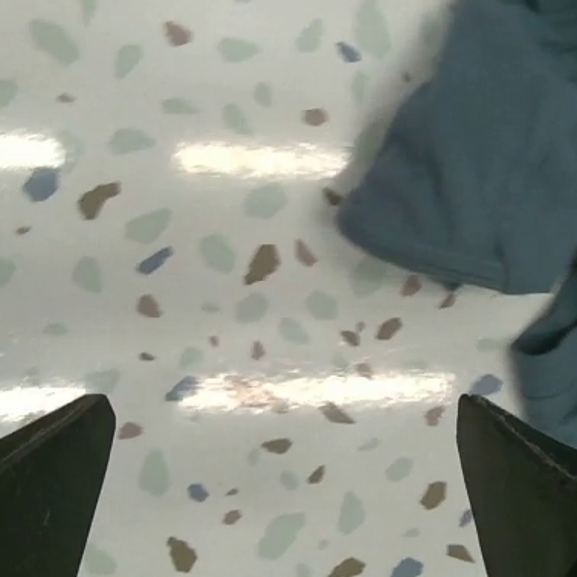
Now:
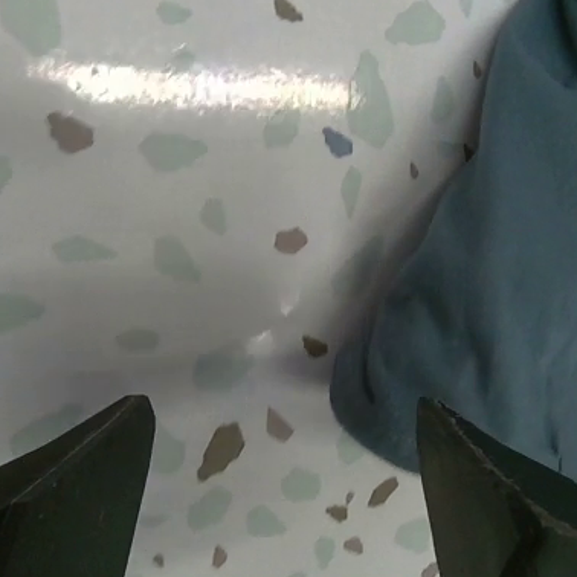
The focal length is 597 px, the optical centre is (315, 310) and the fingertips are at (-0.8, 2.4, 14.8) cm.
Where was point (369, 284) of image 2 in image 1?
[371, 153]
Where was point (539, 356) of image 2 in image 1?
[484, 181]
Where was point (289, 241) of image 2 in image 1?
[315, 118]
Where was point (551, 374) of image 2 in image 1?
[497, 200]
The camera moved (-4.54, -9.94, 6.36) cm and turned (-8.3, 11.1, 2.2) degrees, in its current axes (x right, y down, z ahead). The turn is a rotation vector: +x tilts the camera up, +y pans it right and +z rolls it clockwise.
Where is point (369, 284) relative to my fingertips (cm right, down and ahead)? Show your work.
Match in image 1: (371, 153)
Lens distortion: small
Without the rotation = (371, 153) rotated by (8.3, -11.1, -2.2) degrees = (247, 56)
Disparity in y = 56 - 284 = -228 px
Pixels from centre = 56 - 310 = -254 px
Depth = (focal length · move down - pixels from centre · move ahead) / disparity = (597 · (-9.94) - (-254) · 6.36) / (-228) = (-5934.18 - (-1615.44)) / (-228) = -4318.74 / (-228) = 18.9 cm
Right of the camera = (x - centre x) · depth / focal length = (369 - 315) · 18.9 / 597 = 1.7 cm
Down from the camera = (y - centre y) · depth / focal length = (284 - 310) · 18.9 / 597 = -0.8 cm
From the fingertips = (right, down, depth) - fingertips = (1.7, -0.8, 18.9) - (-0.8, 2.4, 14.8) = (2.5, -3.2, 4.1) cm
Between the fingers? no
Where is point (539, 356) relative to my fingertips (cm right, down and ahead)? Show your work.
Match in image 1: (484, 181)
Lens distortion: small
Without the rotation = (484, 181) rotated by (8.3, -11.1, -2.2) degrees = (362, 89)
Disparity in y = 89 - 356 = -267 px
Pixels from centre = 89 - 310 = -221 px
Depth = (focal length · move down - pixels from centre · move ahead) / disparity = (597 · (-9.94) - (-221) · 6.36) / (-267) = (-5934.18 - (-1405.56)) / (-267) = -4528.62 / (-267) = 17.0 cm
Right of the camera = (x - centre x) · depth / focal length = (539 - 315) · 17.0 / 597 = 6.4 cm
Down from the camera = (y - centre y) · depth / focal length = (356 - 310) · 17.0 / 597 = 1.3 cm
From the fingertips = (right, down, depth) - fingertips = (6.4, 1.3, 17.0) - (-0.8, 2.4, 14.8) = (7.2, -1.1, 2.2) cm
Between the fingers? no
